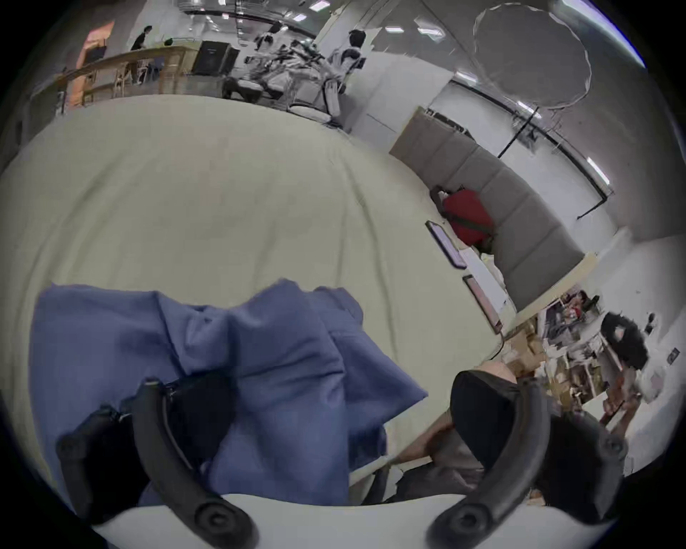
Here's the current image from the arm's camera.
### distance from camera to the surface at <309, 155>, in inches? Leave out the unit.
17.0

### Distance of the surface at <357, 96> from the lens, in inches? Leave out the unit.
96.8

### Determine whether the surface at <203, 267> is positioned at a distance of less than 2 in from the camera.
no

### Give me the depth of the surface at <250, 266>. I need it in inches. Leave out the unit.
7.1

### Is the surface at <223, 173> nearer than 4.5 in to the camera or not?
no

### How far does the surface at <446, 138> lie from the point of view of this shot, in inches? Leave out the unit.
30.2

